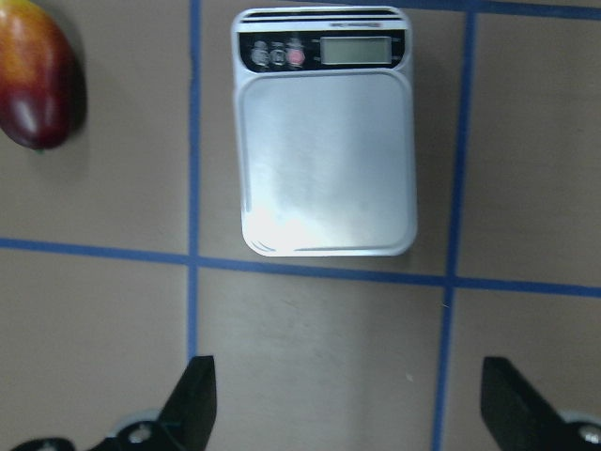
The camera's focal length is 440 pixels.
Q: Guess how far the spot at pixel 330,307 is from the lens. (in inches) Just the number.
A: 16.8
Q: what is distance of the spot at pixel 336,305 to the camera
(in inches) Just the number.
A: 16.8
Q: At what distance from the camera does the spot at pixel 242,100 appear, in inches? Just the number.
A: 14.1
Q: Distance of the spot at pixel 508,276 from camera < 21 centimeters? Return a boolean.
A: false
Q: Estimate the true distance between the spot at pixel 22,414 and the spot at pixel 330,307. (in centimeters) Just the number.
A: 33.8
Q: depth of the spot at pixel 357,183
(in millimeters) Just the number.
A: 363
